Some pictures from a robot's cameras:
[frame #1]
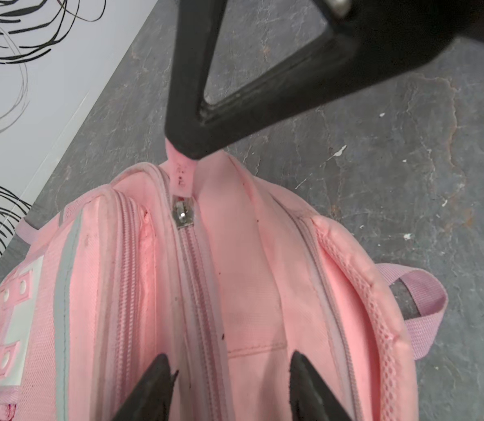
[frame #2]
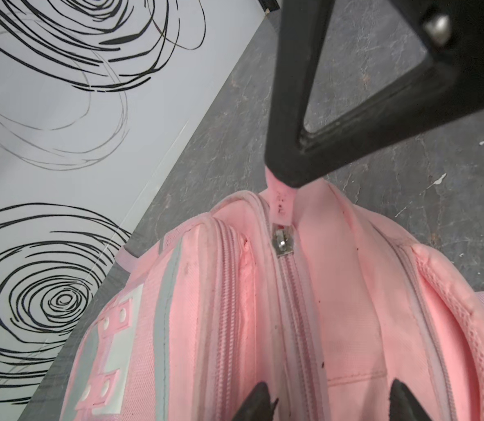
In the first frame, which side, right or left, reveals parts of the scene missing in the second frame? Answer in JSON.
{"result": "right"}
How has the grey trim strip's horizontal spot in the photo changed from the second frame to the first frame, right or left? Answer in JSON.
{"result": "left"}
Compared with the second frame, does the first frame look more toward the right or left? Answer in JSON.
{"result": "right"}
